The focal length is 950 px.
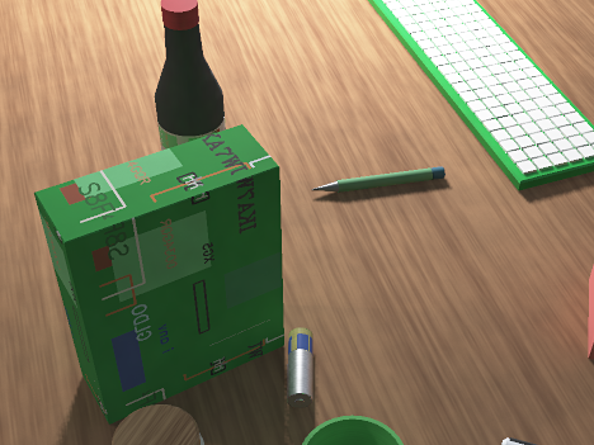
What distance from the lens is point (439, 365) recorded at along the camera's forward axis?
0.811 m

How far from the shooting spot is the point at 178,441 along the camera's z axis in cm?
62.3

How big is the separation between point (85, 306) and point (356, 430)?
0.679 feet

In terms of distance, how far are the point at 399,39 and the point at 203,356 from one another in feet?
1.847

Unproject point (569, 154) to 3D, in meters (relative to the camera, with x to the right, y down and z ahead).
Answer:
(0.291, -0.074, 0.996)

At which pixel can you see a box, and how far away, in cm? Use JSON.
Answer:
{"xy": [169, 266], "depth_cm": 69.7}

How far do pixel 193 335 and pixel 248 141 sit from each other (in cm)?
16.2

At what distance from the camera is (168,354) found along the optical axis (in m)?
0.757

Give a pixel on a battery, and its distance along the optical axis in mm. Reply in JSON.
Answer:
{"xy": [300, 368], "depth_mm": 785}

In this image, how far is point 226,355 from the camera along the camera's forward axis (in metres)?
0.796

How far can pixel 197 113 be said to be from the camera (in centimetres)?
84.4

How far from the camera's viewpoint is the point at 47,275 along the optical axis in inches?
35.23

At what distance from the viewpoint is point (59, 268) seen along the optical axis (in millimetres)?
698

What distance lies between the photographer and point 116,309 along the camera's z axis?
697 mm

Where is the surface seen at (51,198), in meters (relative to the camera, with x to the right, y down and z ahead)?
(-0.165, -0.016, 0.667)
